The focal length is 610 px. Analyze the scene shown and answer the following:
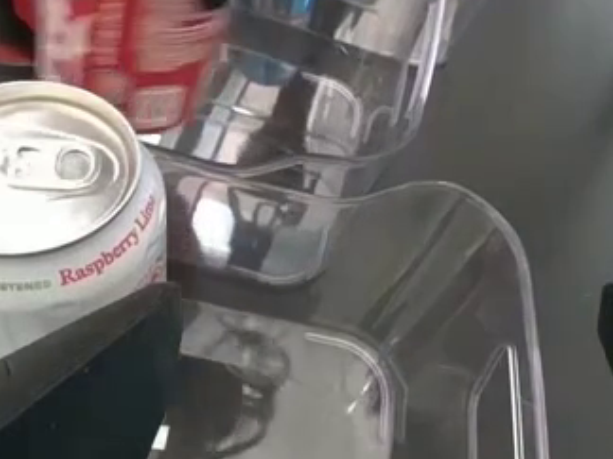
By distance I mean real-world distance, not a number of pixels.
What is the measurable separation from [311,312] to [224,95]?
0.456 ft

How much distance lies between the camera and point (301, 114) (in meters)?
0.347

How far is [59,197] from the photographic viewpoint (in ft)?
0.504

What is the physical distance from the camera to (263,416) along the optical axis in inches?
9.89

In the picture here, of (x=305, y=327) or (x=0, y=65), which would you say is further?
(x=0, y=65)

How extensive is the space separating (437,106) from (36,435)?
34.0 centimetres

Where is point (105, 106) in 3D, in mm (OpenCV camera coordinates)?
(-54, -33, 167)

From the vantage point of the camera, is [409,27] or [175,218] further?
[409,27]

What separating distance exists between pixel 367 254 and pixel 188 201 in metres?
0.091

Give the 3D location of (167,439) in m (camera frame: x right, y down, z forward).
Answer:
(-0.053, 0.080, 0.240)

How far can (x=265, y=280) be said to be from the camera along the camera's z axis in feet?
0.935

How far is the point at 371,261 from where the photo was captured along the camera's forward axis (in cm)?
30.0

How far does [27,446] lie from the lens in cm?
6.6

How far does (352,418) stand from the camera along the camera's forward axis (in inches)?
10.09

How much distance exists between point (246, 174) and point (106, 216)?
160 millimetres

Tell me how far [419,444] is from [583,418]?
81mm

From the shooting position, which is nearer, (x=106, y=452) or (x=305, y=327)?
(x=106, y=452)

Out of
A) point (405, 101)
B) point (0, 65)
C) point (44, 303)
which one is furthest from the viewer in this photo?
point (405, 101)

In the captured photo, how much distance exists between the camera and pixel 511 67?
1.344 ft

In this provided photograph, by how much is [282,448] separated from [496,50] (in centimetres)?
30.8

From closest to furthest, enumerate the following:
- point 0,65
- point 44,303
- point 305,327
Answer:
point 44,303, point 305,327, point 0,65

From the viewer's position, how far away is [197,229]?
29.3 centimetres

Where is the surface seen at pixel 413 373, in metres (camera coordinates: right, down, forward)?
(0.048, 0.064, 0.272)
